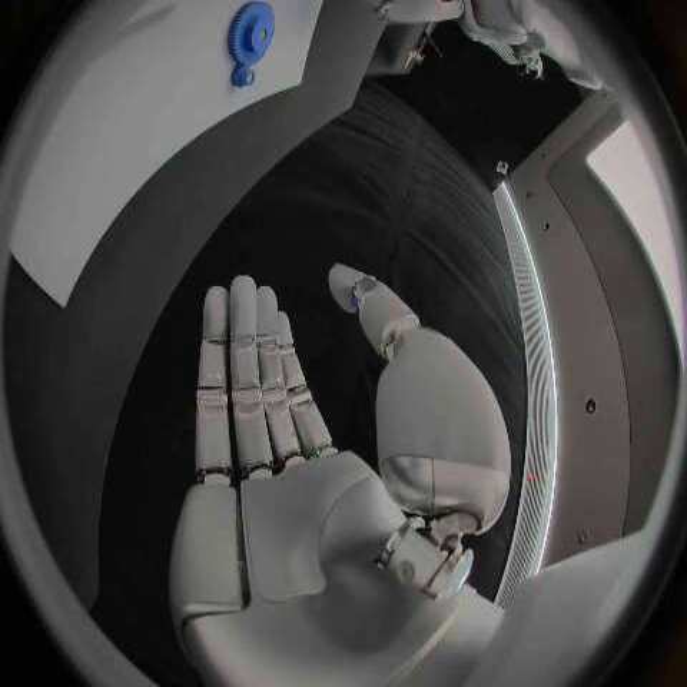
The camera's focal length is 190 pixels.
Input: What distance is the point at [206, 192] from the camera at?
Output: 19 cm
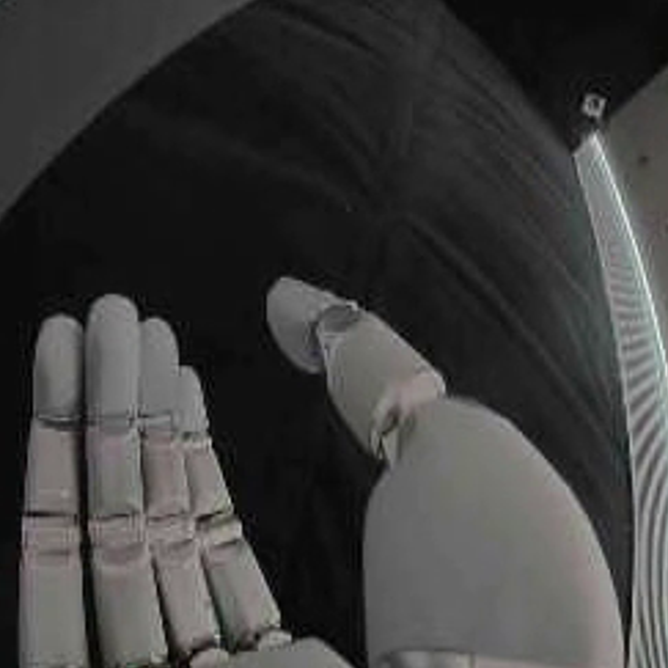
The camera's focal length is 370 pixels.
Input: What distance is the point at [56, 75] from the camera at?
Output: 21 cm
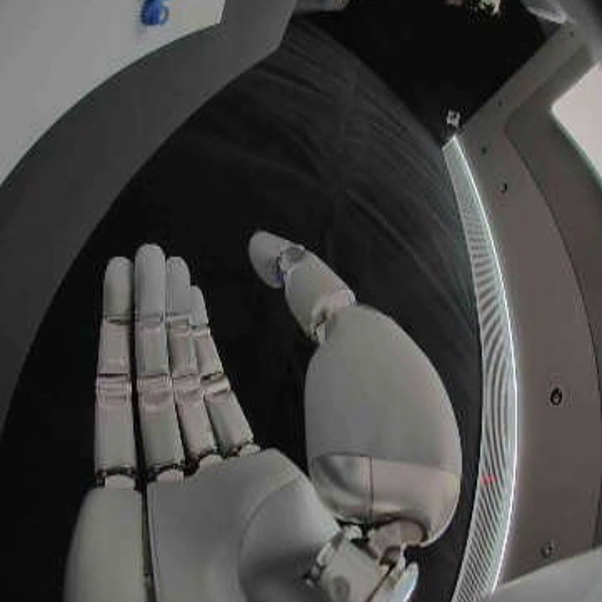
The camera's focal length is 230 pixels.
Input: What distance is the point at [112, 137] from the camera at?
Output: 16 cm
